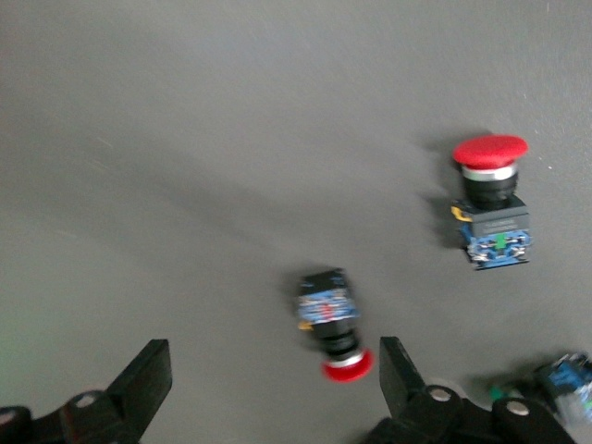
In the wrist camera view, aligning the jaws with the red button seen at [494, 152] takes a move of 11.8cm to the right and 10.0cm up.
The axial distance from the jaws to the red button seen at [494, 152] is 4.1cm.
